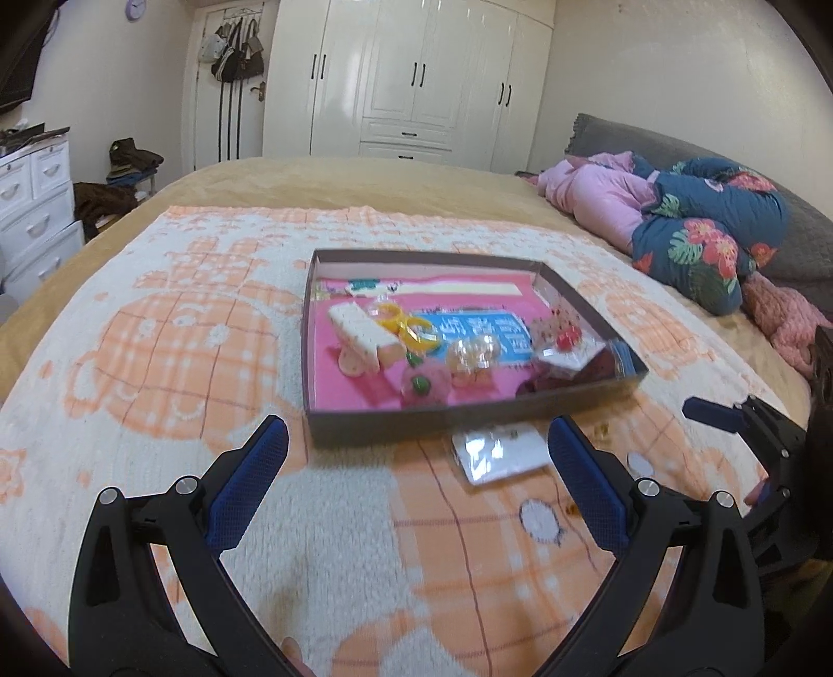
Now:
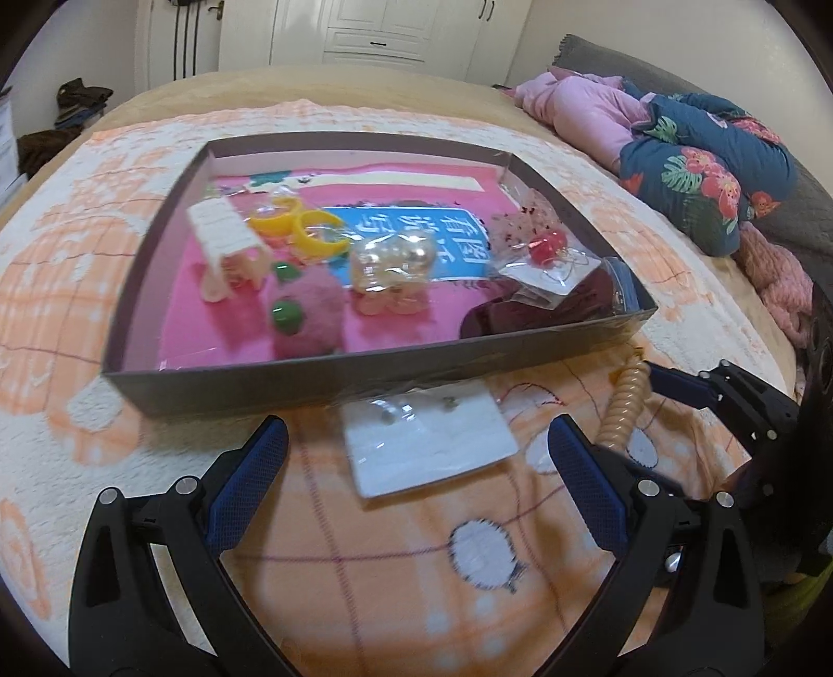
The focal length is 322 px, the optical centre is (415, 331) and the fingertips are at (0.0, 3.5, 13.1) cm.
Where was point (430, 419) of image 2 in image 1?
[504, 443]
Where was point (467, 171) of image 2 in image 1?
[509, 278]
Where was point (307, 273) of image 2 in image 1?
[426, 360]
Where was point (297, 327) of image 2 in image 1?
[427, 392]
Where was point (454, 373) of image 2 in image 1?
[514, 418]
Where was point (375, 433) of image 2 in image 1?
[474, 451]
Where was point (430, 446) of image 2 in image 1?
[504, 458]
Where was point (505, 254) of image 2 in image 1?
[541, 346]
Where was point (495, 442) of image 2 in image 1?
[540, 456]
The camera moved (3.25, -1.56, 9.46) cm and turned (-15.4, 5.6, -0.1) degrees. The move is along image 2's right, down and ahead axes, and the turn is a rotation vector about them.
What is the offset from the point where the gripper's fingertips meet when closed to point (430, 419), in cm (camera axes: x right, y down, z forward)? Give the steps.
In image 1: (504, 443)
Lens distortion: too large to triangulate
Estimated depth ≈ 12.2 cm
Right of the camera = (x - centre x) * depth / focal length = (430 - 415) * 12.2 / 322 = 0.6 cm
Down from the camera = (y - centre y) * depth / focal length = (419 - 331) * 12.2 / 322 = 3.3 cm
Offset = (right, down, depth) - fingertips = (0.6, 3.3, 12.2) - (0.0, 3.5, 13.1) = (0.6, -0.2, -0.9) cm
Between the fingers? yes
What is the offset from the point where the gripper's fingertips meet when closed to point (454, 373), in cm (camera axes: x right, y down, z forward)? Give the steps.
In image 1: (514, 418)
Lens distortion: too large to triangulate
Estimated depth ≈ 13.4 cm
Right of the camera = (x - centre x) * depth / focal length = (454 - 415) * 13.4 / 322 = 1.6 cm
Down from the camera = (y - centre y) * depth / focal length = (373 - 331) * 13.4 / 322 = 1.7 cm
Offset = (right, down, depth) - fingertips = (1.6, 1.7, 13.4) - (0.0, 3.5, 13.1) = (1.6, -1.8, 0.3) cm
Between the fingers? maybe
